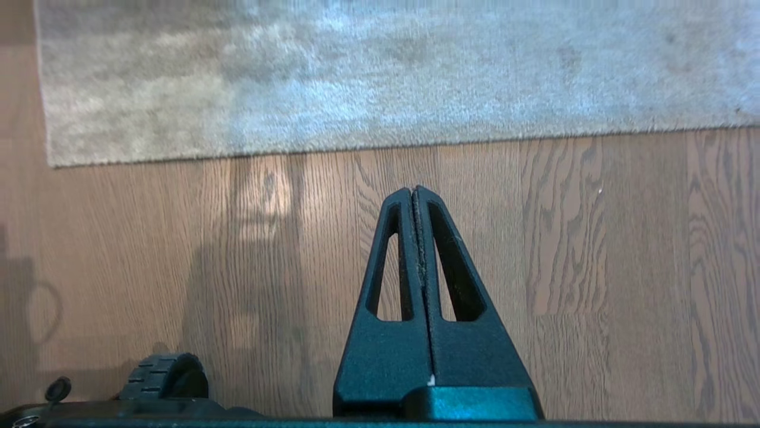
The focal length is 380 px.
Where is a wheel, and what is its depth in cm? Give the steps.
Position in the image: (167, 376)
Opposite edges: (128, 377), (205, 375)
Size in pixels = sqrt((205 - 128)^2 + (377 - 375)^2) = 77 px
Physical size: about 10.3 cm
Distance from the camera = focal length * physical size / size in pixels = 380 * 10.3 / 77 = 50.8 cm
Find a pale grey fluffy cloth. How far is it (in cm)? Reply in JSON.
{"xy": [183, 79], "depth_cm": 57.3}
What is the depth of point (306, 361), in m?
0.589
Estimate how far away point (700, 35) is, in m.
0.557
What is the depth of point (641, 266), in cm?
57.3
